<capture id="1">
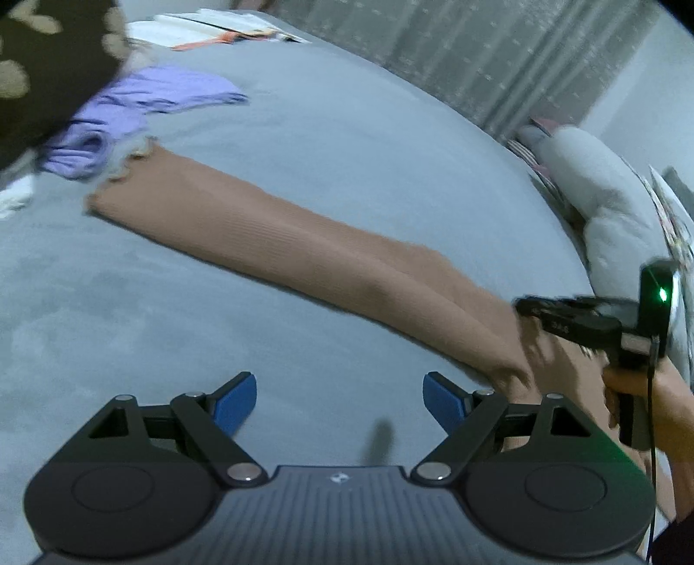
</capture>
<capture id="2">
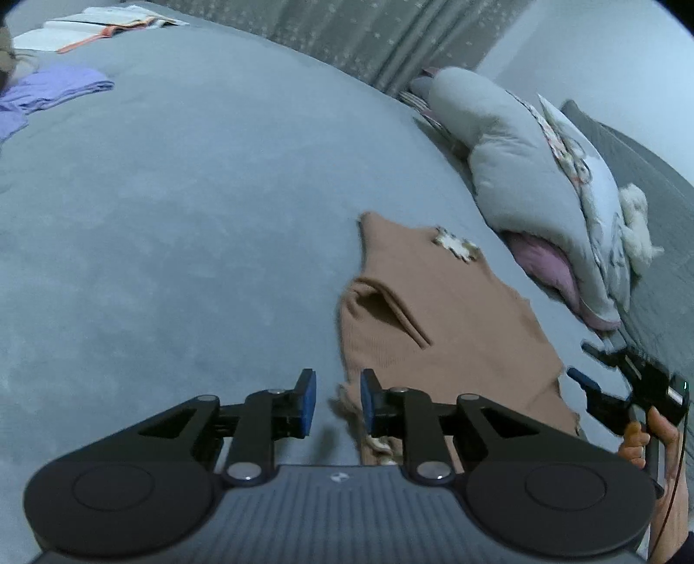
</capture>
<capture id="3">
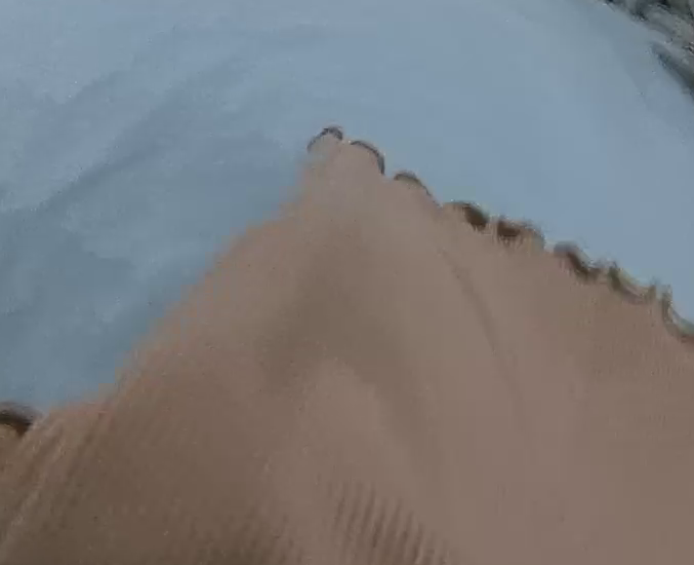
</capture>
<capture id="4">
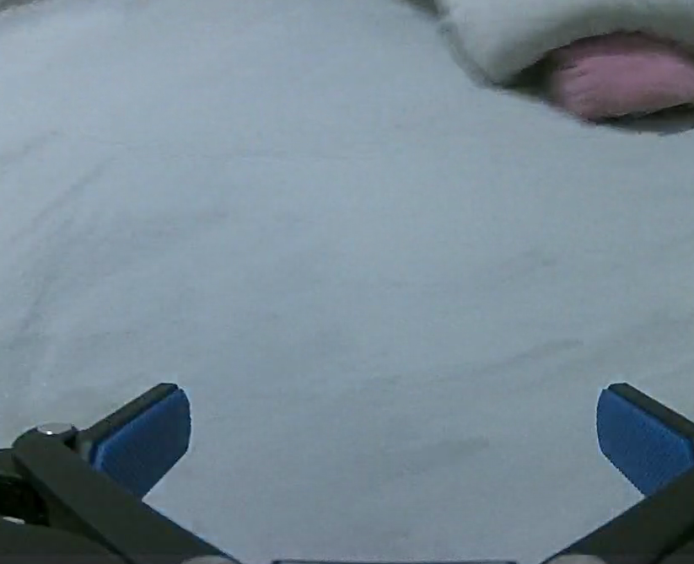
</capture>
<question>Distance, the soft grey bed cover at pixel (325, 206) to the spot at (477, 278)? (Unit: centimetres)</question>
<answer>Approx. 14.2 cm.</answer>
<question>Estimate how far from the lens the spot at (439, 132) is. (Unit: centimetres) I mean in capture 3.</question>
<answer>Approx. 39.0 cm.</answer>
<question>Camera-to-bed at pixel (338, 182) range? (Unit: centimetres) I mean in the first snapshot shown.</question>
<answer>Approx. 31.6 cm.</answer>
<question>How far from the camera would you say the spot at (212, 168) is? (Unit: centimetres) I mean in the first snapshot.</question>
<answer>Approx. 23.2 cm.</answer>
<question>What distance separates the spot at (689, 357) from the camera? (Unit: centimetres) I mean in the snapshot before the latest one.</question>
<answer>Approx. 27.3 cm.</answer>
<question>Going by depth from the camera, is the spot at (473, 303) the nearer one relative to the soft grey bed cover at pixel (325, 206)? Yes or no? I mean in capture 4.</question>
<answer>Yes.</answer>
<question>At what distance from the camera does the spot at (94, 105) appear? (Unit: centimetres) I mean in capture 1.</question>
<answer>Approx. 21.0 cm.</answer>
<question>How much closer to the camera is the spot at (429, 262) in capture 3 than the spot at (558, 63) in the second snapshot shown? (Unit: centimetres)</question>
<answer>108.2 cm.</answer>
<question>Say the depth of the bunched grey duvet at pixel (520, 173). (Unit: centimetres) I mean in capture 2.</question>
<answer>Approx. 61.7 cm.</answer>
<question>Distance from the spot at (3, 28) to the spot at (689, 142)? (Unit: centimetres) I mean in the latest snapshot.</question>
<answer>Approx. 135.4 cm.</answer>
